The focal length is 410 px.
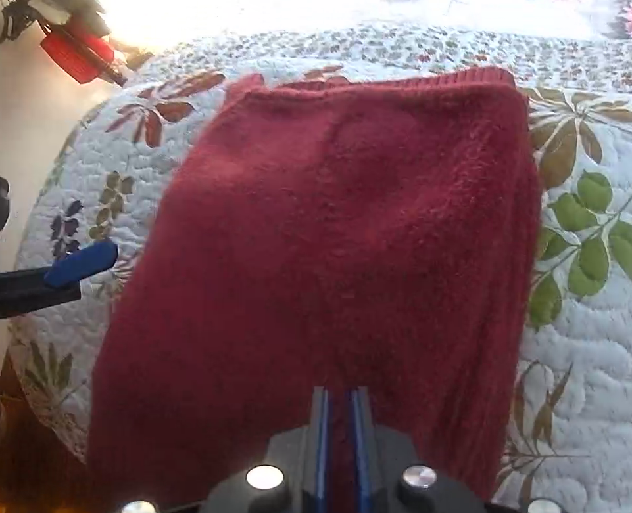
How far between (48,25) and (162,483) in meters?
2.43

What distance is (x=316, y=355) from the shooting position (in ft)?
0.50

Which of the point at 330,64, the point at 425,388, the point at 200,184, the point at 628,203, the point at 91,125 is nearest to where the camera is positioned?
the point at 425,388

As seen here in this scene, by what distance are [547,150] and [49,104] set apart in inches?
102.89

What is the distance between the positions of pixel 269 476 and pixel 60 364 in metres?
0.44

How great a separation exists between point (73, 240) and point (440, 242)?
433mm

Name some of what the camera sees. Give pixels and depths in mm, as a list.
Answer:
- dark red knit sweater (334, 233): 167 mm

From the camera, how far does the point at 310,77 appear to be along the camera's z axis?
0.34m

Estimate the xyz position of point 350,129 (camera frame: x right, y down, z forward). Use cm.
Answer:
(1.6, -6.3, 19.2)

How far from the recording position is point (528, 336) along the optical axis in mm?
165

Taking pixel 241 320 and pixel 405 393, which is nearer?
pixel 405 393

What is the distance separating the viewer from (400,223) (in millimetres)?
152

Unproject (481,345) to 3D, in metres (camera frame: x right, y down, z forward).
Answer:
(0.061, 0.032, 0.137)

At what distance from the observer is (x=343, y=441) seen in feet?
0.43

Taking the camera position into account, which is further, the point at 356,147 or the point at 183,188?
the point at 183,188

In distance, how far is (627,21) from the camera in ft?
1.38

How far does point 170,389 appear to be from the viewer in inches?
7.01

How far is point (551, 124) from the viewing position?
0.670 ft
